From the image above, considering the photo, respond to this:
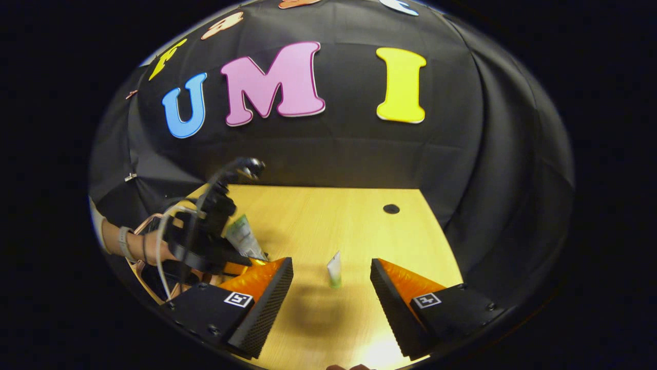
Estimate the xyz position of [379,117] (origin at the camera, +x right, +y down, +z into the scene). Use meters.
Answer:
(0.156, -0.257, 0.458)

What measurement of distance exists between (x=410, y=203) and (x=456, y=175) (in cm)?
28.6

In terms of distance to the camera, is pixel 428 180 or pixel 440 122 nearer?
pixel 440 122

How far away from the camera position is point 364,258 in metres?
0.354

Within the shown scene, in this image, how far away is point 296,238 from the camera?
428mm

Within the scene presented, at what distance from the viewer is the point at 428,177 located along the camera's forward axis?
580mm

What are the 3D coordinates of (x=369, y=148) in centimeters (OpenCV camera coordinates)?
(13.4, -15.7, 53.5)

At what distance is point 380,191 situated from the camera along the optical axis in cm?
62.5

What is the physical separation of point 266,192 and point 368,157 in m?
0.445

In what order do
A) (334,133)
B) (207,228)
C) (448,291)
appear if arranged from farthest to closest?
(334,133), (207,228), (448,291)

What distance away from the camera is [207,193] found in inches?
6.90

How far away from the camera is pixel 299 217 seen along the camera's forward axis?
20.13 inches

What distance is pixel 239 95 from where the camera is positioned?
0.419 m

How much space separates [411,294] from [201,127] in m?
0.824

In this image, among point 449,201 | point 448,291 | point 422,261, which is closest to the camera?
point 448,291

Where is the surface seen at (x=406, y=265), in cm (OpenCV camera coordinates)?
(17.7, 20.1, 31.5)

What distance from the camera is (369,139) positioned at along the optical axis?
0.512 m

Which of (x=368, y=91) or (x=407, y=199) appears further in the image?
(x=407, y=199)

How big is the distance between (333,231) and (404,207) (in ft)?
0.857

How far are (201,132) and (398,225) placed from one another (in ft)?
2.814

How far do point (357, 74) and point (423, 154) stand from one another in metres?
0.388

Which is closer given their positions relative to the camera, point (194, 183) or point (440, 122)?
point (440, 122)

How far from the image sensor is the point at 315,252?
381 mm
